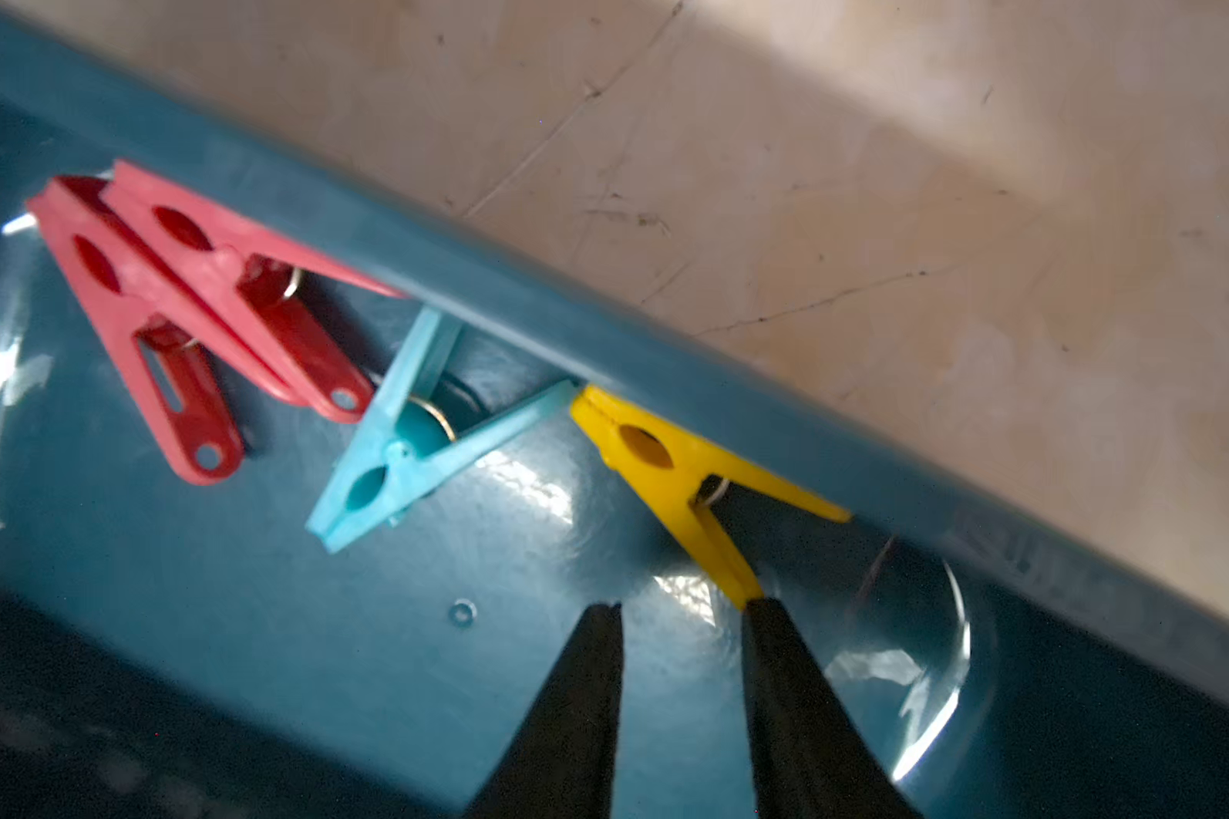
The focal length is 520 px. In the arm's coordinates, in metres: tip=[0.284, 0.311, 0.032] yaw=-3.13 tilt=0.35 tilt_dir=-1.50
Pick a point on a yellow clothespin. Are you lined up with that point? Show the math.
Yellow clothespin: pixel (685, 480)
Where the gripper would land: (678, 585)
Offset right in the image ~ 0.001 m
Offset up in the image ~ 0.028 m
Image right, in the arm's axes = (cos(yaw), sin(yaw)) = (cos(-3.13), sin(-3.13)) = (-1.000, -0.012)
Image up, in the arm's axes = (-sin(yaw), cos(yaw)) = (0.012, -1.000)
Move = offset right * image right + offset up * image up = 0.001 * (-1.000, -0.012) + 0.028 * (0.012, -1.000) = (-0.001, -0.028) m
Goal = tip + move = (0.284, 0.311) + (-0.001, -0.028) = (0.283, 0.283) m
Distance to move = sqrt((-0.001)**2 + (-0.028)**2) = 0.028 m
Lined up (within 0.02 m)? 0.028 >= 0.02, so no
